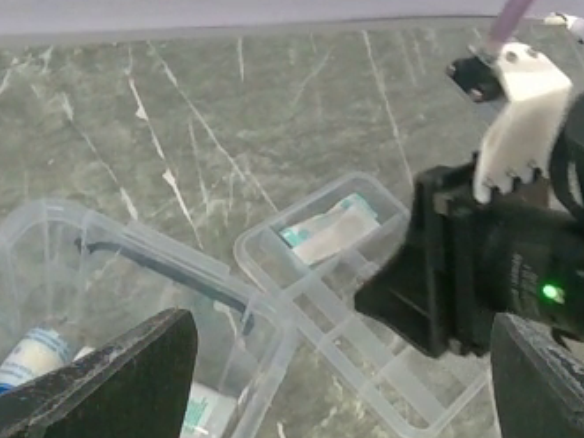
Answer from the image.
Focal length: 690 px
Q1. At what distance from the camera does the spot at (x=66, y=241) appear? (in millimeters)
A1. About 408 millimeters.

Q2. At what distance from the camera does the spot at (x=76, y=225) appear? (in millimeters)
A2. About 394 millimeters.

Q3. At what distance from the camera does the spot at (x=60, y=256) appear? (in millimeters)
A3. About 423 millimeters.

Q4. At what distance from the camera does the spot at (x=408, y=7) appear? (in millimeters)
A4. About 818 millimeters.

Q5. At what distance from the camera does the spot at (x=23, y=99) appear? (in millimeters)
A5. About 591 millimeters.

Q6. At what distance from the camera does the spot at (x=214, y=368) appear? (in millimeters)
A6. About 460 millimeters.

